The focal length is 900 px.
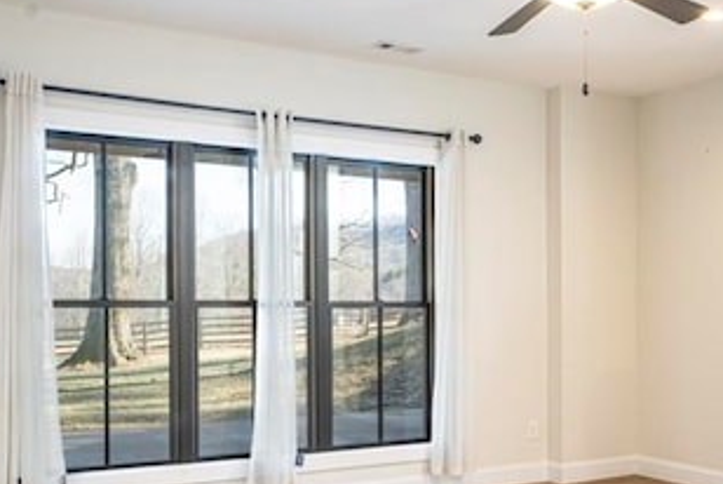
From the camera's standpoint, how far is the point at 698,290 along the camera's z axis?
20.0 feet

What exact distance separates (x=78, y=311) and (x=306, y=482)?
5.51ft

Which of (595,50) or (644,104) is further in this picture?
(644,104)

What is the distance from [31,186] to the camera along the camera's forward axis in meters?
4.77

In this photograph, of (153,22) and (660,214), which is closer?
(153,22)

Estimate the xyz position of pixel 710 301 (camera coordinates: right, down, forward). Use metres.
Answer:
(2.39, 0.41, 6.00)

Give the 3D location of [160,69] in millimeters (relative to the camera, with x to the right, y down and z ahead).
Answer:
(-1109, -952, 5236)

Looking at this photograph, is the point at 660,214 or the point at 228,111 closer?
the point at 228,111

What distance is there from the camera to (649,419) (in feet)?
21.1

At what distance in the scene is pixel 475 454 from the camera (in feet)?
19.7

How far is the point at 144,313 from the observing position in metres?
5.22

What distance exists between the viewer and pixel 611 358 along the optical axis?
6.44 meters

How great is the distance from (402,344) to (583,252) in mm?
1505

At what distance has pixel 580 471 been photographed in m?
6.20

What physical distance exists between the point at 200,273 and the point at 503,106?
2412mm

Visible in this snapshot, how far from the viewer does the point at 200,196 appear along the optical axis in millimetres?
5409

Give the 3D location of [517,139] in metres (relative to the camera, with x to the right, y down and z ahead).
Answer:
(1.10, -0.71, 6.34)

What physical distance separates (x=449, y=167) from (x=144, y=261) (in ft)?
6.69

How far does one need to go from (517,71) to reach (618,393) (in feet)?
7.97

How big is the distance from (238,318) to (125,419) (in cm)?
87

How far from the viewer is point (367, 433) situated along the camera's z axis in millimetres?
5773
